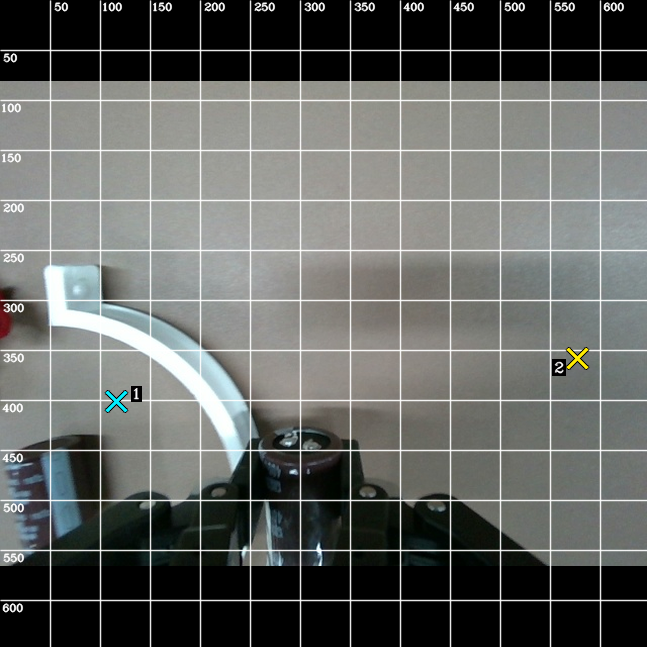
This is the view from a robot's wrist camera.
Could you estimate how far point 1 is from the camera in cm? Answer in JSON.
{"result_cm": 19.2}
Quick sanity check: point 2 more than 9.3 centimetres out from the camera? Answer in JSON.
{"result": true}
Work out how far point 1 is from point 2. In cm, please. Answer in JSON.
{"result_cm": 21.7}
